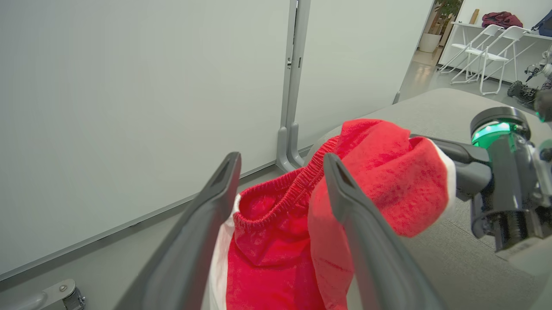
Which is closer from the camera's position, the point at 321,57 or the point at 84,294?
the point at 84,294

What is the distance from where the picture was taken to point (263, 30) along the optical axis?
0.611 m

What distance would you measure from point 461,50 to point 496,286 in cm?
393.8

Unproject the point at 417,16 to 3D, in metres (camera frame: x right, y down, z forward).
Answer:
(0.763, -0.715, 1.101)

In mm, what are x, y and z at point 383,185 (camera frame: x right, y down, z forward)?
(68, 24, 132)

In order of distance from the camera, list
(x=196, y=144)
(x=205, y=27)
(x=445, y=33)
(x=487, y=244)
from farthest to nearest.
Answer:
(x=445, y=33), (x=196, y=144), (x=205, y=27), (x=487, y=244)

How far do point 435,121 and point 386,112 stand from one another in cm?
15.6

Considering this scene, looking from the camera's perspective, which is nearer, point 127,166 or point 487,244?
point 487,244

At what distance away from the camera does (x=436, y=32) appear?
12.616 feet

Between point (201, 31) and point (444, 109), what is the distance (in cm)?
90.4

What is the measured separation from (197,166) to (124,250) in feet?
1.078

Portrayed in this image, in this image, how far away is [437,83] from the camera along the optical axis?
9.032 feet

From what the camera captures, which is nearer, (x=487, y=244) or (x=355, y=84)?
(x=487, y=244)

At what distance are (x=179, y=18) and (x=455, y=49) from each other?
164.88 inches

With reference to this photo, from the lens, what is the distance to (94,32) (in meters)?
0.383

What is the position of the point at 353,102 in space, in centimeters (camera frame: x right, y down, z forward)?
(41.1, -24.4, 111.0)

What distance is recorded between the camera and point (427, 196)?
0.137 metres

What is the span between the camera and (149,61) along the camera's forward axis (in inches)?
18.46

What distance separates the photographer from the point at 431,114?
2.461 ft

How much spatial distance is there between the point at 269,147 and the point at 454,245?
63.2cm

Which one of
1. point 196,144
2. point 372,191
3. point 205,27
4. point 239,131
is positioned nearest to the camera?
point 372,191

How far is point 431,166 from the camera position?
0.447ft

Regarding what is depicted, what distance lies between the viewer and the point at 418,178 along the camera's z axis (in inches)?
5.40
